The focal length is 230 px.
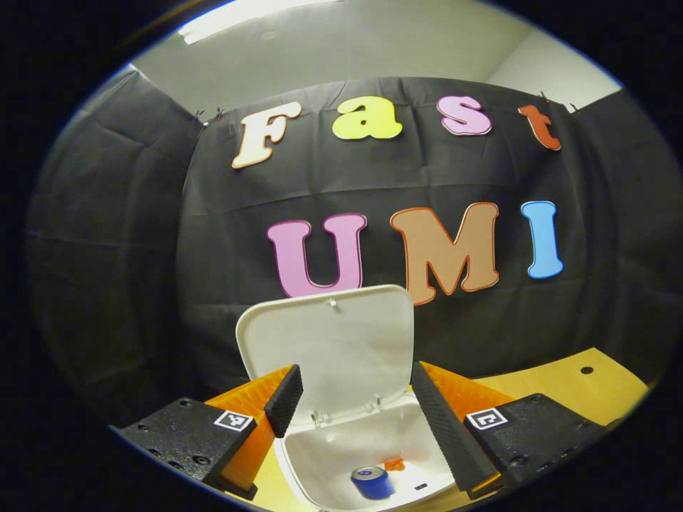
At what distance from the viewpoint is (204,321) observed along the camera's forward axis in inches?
27.45

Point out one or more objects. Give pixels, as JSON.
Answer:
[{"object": "pop can", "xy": [372, 482]}]

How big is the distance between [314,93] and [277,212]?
0.575 metres

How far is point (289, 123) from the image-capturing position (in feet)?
2.152

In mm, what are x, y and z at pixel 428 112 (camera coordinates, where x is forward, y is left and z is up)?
(565, -279, 553)

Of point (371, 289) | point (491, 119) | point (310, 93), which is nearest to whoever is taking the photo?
point (371, 289)

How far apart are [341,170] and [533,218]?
618mm

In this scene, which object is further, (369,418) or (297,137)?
(297,137)

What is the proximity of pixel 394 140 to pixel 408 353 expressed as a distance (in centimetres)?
64.9

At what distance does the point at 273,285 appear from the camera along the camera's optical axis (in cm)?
66.8

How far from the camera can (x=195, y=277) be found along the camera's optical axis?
2.272 ft

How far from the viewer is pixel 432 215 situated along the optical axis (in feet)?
1.818

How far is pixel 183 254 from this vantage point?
2.285 feet

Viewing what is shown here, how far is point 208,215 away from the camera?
690 mm

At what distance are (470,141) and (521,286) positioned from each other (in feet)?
1.813

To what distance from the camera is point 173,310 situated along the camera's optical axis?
0.628m

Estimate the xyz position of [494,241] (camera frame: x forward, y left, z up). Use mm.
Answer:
(545, -445, 50)

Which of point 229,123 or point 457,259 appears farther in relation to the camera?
point 229,123
